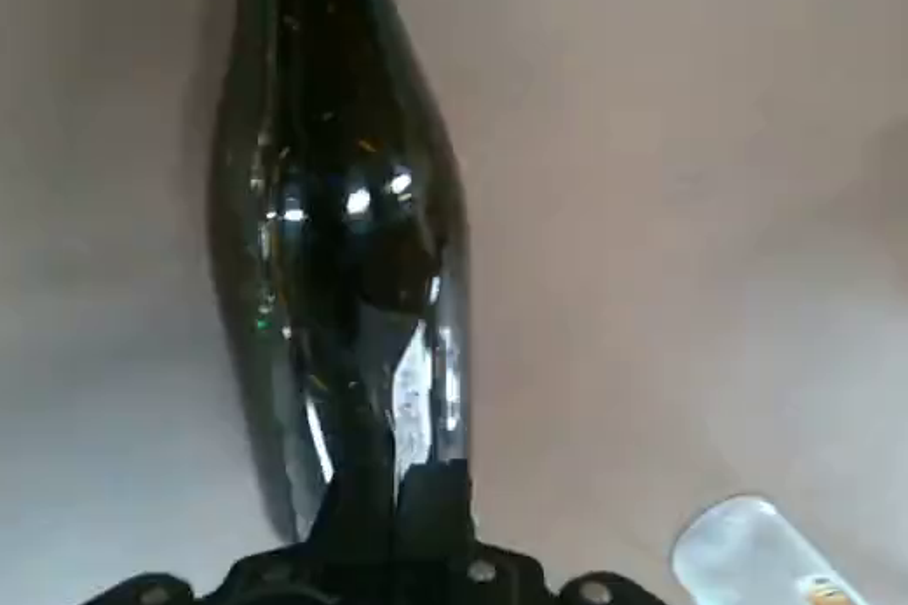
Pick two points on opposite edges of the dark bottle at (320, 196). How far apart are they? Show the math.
True span ~ 7.5 cm
Opposite edges: (211, 198), (462, 195)
Span in the image = sqrt((462 - 211)**2 + (198 - 195)**2) = 251 px
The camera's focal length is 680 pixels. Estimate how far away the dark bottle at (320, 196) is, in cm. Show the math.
Distance from the camera = focal length * true span / span in the image = 680 * 7.5 / 251 = 20.3 cm
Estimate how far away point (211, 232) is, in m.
0.206
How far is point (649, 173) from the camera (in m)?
0.311
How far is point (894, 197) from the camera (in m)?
0.386
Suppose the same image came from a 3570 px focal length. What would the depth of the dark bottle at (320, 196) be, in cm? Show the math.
Distance from the camera = focal length * true span / span in the image = 3570 * 7.5 / 251 = 106.7 cm
